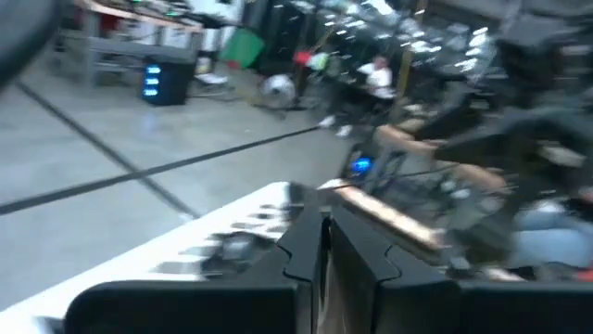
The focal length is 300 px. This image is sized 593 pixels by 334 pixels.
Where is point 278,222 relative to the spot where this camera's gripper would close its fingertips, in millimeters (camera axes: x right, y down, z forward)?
(-37, 52, 301)

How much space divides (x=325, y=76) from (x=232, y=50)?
5.925 feet

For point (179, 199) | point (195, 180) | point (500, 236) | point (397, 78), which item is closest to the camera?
point (500, 236)

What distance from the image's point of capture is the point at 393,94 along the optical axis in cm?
428.7

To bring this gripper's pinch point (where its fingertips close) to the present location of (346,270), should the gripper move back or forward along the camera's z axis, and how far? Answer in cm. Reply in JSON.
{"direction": "back", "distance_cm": 3.0}

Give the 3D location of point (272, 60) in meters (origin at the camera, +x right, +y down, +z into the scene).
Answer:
(-0.441, -1.885, 5.164)

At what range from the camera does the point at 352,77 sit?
14.768 ft

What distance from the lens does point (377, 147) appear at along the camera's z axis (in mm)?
2720

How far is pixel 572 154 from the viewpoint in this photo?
23.9cm

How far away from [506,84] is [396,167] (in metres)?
2.950

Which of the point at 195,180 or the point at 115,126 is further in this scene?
the point at 115,126

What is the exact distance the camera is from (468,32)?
12.650ft

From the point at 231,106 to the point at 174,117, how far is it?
1.096m

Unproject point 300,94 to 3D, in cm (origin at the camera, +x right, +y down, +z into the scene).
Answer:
(3.7, -127.7, 504.6)

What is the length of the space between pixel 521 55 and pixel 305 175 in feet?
9.091

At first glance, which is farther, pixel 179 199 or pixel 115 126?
pixel 115 126

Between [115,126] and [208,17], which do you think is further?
[208,17]

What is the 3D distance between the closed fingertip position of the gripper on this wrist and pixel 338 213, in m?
0.013

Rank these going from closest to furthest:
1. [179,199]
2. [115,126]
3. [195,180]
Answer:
[179,199] < [195,180] < [115,126]

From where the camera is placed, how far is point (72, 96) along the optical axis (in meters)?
2.872

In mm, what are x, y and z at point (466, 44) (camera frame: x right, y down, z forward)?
(2201, -1652, 3895)

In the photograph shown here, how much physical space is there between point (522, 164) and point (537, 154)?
1.6 centimetres

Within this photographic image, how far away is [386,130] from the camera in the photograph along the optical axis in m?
2.040

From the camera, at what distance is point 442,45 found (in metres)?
4.006

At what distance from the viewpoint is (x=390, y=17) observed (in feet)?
13.751

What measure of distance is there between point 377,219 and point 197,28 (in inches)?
157.30

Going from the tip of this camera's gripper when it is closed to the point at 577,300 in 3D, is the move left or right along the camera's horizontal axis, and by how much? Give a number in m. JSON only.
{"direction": "right", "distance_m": 0.023}
